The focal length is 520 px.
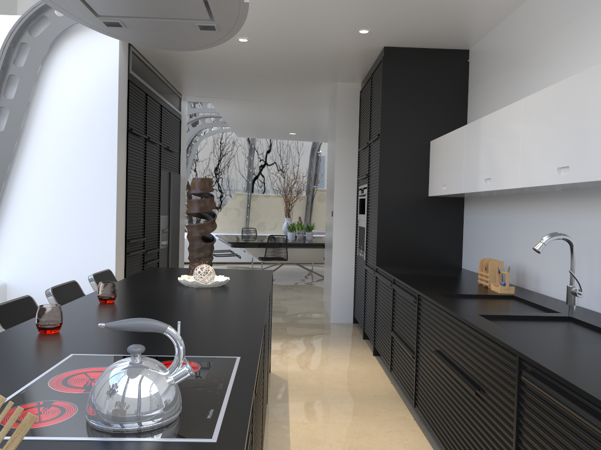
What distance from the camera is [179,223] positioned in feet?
23.9

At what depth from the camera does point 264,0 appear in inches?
152

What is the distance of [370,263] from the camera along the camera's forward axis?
17.2 ft

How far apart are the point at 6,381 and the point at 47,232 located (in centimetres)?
358

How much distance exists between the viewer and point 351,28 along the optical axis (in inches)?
172

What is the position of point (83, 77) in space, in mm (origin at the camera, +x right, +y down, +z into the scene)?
(-1950, -1329, 4667)

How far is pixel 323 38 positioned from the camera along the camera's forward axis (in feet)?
15.3

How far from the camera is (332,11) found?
4019 mm

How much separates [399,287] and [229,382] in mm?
2571

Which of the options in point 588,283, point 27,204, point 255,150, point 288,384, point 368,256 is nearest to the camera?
point 588,283

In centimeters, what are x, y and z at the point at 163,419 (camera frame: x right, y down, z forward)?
(-31, 45, 119)

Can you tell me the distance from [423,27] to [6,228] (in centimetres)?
406

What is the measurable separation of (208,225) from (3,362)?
21.2ft

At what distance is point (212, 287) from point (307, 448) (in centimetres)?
110

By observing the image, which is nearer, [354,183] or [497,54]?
[497,54]

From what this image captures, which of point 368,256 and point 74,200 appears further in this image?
point 368,256

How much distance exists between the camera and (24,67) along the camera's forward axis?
4.57 meters

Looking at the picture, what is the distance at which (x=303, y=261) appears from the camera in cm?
1021

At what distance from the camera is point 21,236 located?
471 cm

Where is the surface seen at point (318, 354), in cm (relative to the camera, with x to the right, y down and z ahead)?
(17, 122, 490)

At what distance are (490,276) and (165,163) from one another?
424 cm

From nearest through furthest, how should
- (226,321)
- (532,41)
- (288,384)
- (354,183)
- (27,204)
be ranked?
1. (226,321)
2. (532,41)
3. (288,384)
4. (27,204)
5. (354,183)

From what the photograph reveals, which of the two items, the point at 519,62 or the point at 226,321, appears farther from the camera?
the point at 519,62
